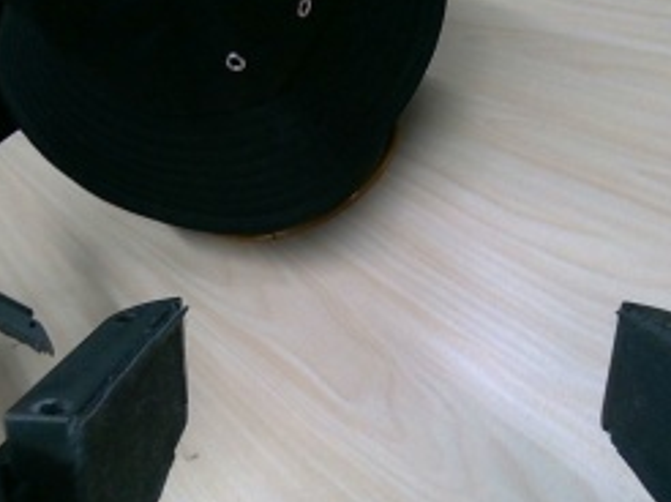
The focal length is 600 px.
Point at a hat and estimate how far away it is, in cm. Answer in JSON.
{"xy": [211, 80], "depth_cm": 26.0}
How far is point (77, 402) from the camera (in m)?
0.066
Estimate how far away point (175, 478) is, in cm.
28.8
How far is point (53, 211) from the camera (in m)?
0.461
